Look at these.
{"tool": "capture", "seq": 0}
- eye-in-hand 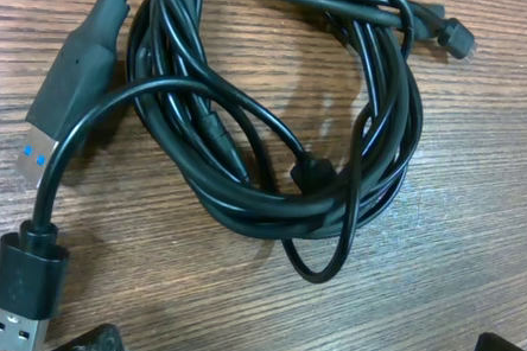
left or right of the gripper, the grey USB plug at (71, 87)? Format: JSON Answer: {"answer": "left"}
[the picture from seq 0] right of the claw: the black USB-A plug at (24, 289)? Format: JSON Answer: {"answer": false}
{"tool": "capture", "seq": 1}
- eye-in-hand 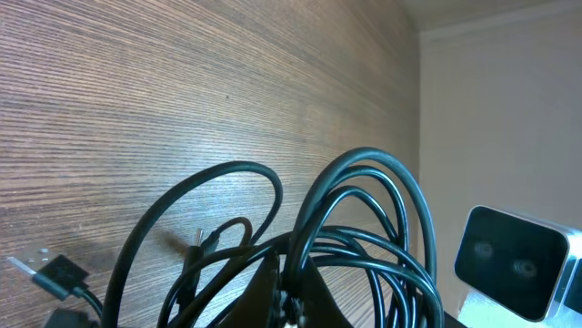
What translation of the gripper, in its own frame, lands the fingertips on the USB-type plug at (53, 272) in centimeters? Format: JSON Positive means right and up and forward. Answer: {"right_cm": -13.2, "up_cm": -5.3, "forward_cm": 4.8}
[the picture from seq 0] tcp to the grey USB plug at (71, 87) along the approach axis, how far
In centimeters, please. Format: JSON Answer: {"answer_cm": 2.2}
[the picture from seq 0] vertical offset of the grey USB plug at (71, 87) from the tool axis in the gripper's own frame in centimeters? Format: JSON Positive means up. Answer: {"up_cm": 5.9}
